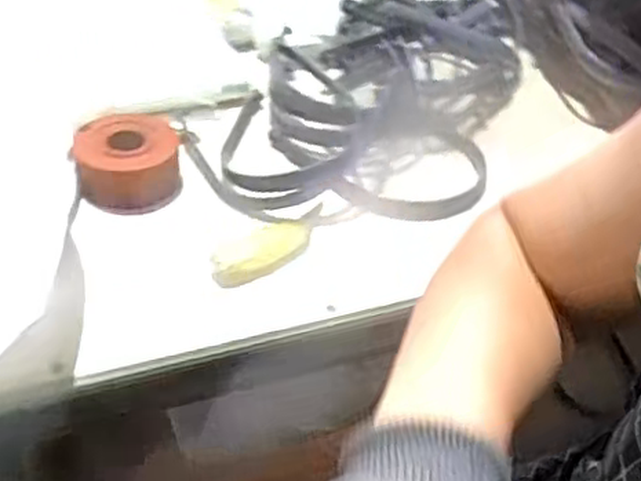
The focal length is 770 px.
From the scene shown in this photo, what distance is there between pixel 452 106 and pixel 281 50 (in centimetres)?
21.2

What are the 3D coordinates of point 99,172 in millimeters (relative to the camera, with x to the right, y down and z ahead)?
(-203, -62, 702)

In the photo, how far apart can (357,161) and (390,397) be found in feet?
1.399

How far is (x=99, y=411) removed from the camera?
0.612 meters

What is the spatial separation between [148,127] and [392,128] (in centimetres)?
24.7

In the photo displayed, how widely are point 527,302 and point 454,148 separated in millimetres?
505

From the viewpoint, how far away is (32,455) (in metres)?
0.635

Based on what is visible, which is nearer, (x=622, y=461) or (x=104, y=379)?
(x=622, y=461)

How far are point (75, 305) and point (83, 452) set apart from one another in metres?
0.132

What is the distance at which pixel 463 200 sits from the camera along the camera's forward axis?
2.468 ft

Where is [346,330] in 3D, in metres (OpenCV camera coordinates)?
(0.022, 0.076, 0.655)

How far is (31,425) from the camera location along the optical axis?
0.590 metres

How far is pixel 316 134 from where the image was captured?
2.579 feet

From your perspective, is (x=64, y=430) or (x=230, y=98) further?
(x=230, y=98)

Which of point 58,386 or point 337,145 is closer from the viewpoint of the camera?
point 58,386

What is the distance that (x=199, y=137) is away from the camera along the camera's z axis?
85.5cm

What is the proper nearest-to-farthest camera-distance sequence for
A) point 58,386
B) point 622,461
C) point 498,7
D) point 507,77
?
point 622,461
point 58,386
point 498,7
point 507,77

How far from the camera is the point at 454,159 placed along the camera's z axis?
882mm

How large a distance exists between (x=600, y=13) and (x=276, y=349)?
0.538 metres

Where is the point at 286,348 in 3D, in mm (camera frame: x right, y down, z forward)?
(-29, 90, 644)

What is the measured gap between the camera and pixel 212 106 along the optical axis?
862 mm

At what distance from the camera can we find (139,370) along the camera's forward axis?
1.935ft

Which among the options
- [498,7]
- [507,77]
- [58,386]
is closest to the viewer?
[58,386]
